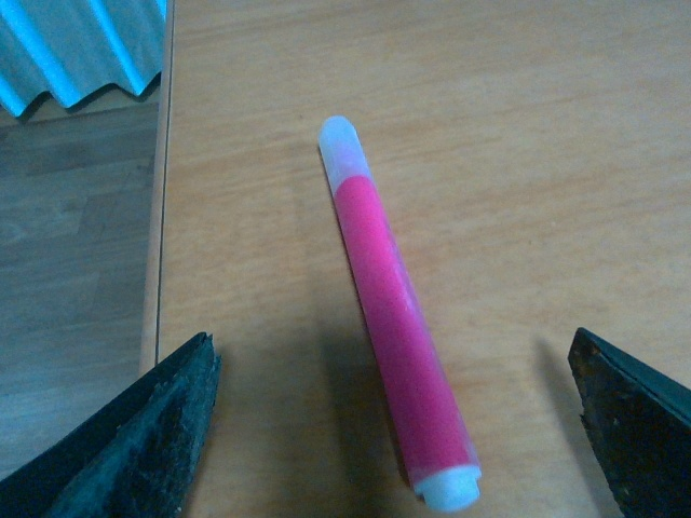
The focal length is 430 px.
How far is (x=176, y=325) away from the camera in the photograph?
131 mm

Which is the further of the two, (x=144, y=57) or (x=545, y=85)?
(x=144, y=57)

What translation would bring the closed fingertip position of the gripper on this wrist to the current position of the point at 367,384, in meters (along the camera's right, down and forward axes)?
(-0.004, 0.014, 0.014)

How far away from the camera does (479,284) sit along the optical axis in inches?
5.15

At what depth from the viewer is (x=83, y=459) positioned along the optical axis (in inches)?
2.43

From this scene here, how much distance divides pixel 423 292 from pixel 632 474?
0.218 ft

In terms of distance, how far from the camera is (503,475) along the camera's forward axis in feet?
0.331

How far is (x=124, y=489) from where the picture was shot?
0.066 meters

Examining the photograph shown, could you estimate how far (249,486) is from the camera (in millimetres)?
102

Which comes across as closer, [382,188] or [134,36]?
[382,188]

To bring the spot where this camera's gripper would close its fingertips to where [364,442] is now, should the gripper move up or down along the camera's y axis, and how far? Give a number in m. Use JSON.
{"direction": "down", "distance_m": 0.026}

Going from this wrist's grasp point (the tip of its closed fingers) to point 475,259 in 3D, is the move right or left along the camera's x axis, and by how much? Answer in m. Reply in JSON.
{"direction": "right", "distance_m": 0.031}

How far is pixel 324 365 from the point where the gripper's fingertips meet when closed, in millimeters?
26

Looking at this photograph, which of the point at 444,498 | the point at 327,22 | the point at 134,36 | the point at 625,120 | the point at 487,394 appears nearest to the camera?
the point at 444,498

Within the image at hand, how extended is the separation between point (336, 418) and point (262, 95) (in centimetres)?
16.1

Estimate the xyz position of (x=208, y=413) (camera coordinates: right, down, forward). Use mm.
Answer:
(-30, 33, 96)

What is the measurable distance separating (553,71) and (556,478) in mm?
181

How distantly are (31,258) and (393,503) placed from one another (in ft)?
3.169

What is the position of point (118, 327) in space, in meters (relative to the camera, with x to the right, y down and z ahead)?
(-0.392, 0.107, 0.739)

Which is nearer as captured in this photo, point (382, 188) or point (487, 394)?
point (487, 394)

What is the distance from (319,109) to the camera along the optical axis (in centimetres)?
19.6

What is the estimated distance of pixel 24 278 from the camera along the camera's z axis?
808mm

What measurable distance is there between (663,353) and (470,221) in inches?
2.60

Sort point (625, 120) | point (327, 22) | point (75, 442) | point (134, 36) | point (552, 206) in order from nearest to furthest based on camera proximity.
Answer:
point (75, 442) → point (552, 206) → point (625, 120) → point (327, 22) → point (134, 36)

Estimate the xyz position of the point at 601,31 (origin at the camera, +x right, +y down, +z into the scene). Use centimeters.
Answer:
(13.4, -12.2, 22.3)

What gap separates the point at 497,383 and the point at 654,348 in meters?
0.046

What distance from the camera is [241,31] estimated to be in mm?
258
